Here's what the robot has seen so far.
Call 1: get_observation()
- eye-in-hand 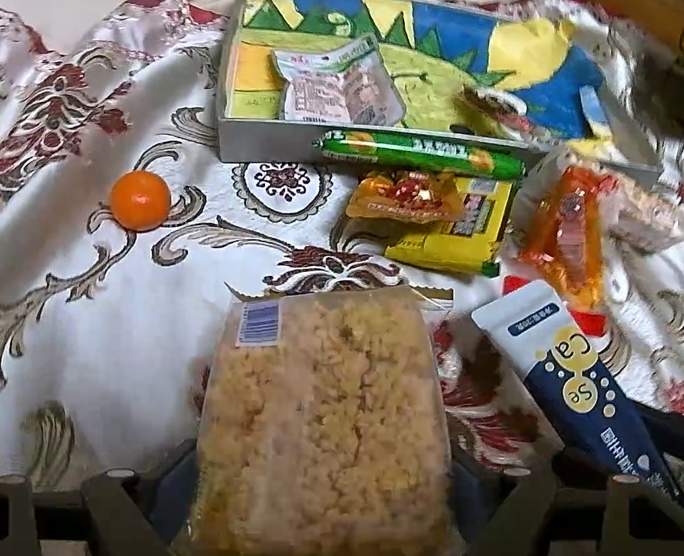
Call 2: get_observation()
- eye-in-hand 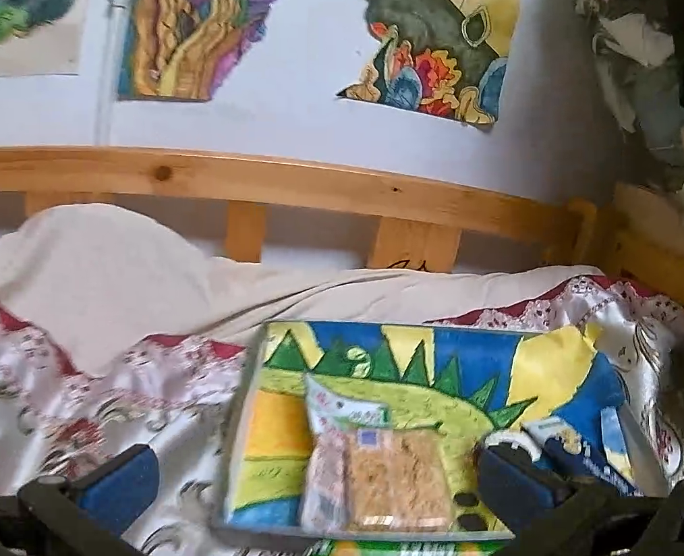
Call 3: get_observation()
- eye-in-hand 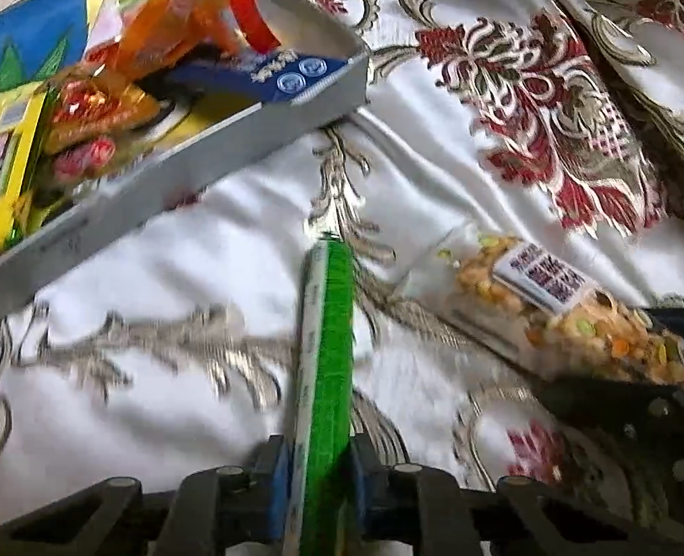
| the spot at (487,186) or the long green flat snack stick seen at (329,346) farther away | The spot at (487,186). |
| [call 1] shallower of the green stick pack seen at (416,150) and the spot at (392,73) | The green stick pack seen at (416,150). |
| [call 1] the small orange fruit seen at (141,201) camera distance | 10 inches. |
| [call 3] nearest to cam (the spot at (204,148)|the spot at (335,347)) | The spot at (335,347). |
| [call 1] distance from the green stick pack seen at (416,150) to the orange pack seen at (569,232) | 4 inches. |
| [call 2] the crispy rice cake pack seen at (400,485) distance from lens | 13 inches. |
